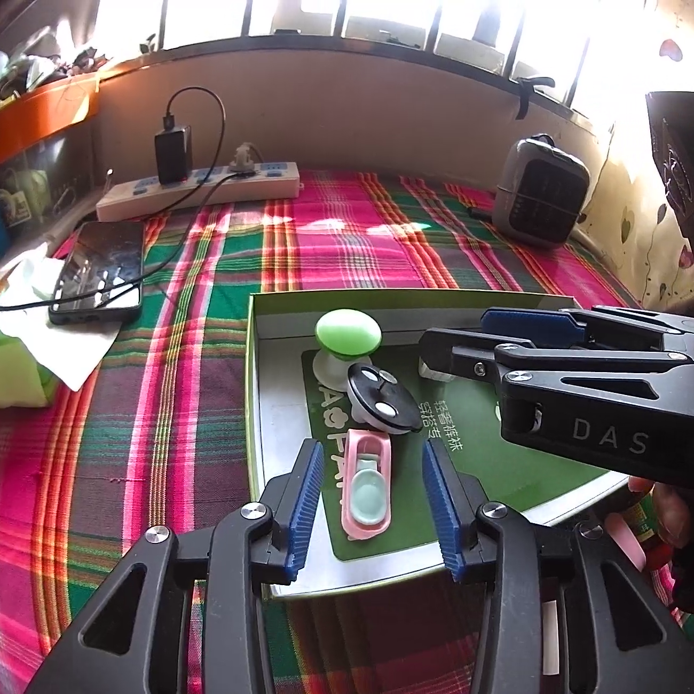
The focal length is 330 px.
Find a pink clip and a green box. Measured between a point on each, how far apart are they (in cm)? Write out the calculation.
Pink clip: pixel (360, 442), depth ≈ 13.9 cm
Green box: pixel (550, 488), depth ≈ 15.7 cm
Offset in the image plane ≈ 11.3 cm
Depth offset = 15.7 − 13.9 = 1.8 cm
Total distance = √(offset in the image plane² + depth offset²) = √(11.3² + 1.8²) = 11.4 cm
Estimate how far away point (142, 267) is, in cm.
21.1
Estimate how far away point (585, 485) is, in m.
0.160
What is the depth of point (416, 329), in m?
0.212
